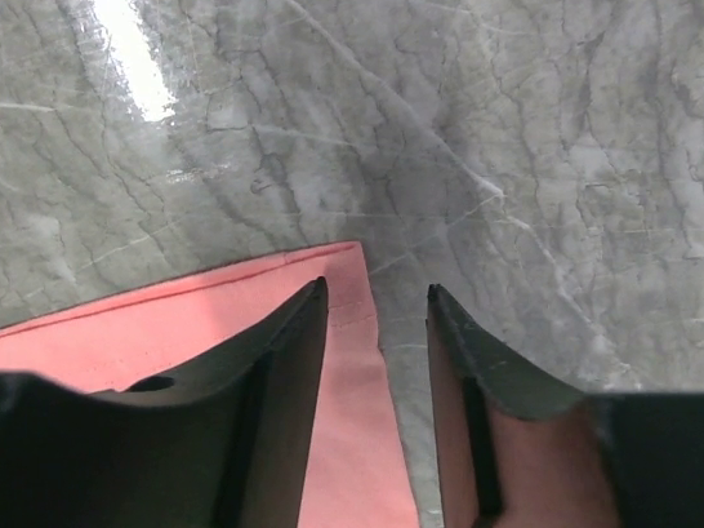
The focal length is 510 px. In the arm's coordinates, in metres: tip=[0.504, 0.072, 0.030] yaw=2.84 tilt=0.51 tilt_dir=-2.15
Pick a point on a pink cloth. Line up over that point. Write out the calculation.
Pink cloth: pixel (112, 341)
Spot straight below the gripper: (371, 272)
Gap right in the picture: about -0.086 m
Gap up in the picture: about -0.021 m
Picture right, in the arm's axes = (cos(yaw), sin(yaw)) = (cos(2.84), sin(2.84)) = (-0.955, 0.297)
Picture up, in the arm's axes = (-sin(yaw), cos(yaw)) = (-0.297, -0.955)
Move = gap right * picture right + gap up * picture up = -0.086 * (-0.955, 0.297) + (-0.021) * (-0.297, -0.955) = (0.088, -0.005) m
Goal = tip + move = (0.504, 0.072) + (0.088, -0.005) = (0.592, 0.067) m
Distance to move = sqrt(0.088^2 + (-0.005)^2) = 0.088 m
Already lined up (within 0.02 m)? 0.088 >= 0.02, so no
